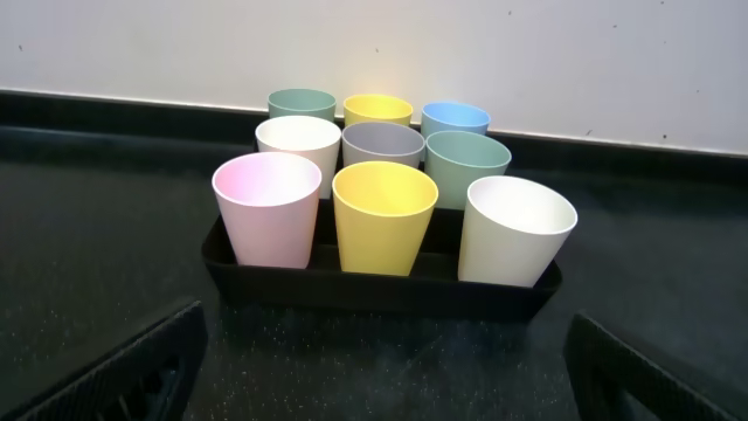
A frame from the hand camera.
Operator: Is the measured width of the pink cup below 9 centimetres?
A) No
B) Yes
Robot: B
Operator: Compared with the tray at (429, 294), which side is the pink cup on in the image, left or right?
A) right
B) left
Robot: B
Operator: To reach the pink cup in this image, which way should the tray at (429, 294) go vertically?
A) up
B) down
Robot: A
